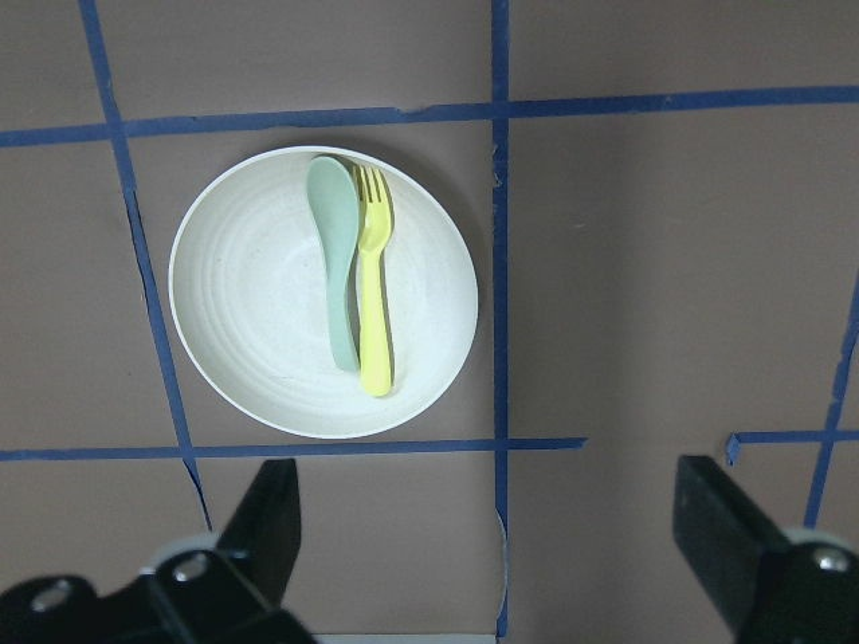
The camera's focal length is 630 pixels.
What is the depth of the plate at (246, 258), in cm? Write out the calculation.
Physical size ≈ 19.9 cm
Edges: (169, 292), (477, 292)
Apparent size = 477 − 169 = 308 px
Distance = focal length × physical size ÷ apparent size = 630 × 19.9 ÷ 308 = 40.7 cm
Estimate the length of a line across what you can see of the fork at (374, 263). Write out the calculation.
Physical size ≈ 15.5 cm
Edges: (371, 167), (379, 395)
Apparent size = √((379 − 371)² + (395 − 167)²) = 228 px
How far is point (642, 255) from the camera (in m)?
0.410
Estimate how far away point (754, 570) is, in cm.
10.8
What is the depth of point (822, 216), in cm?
39.7
